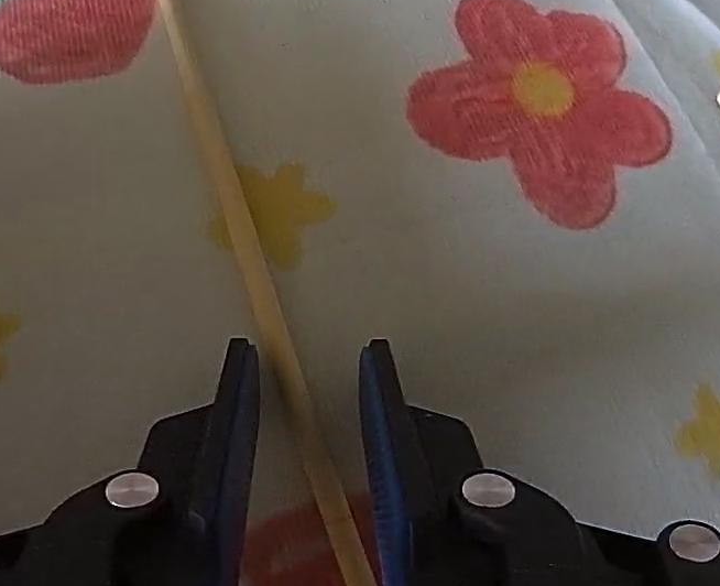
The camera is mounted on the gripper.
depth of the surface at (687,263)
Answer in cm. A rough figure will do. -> 15
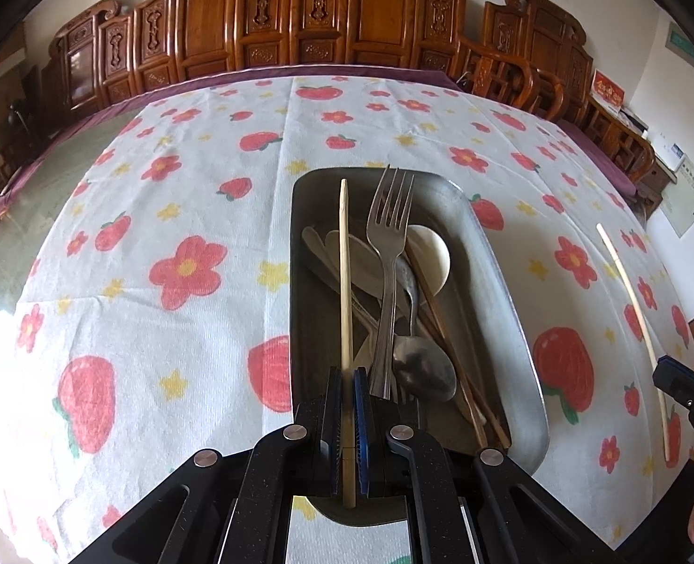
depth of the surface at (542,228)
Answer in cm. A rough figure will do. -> 27
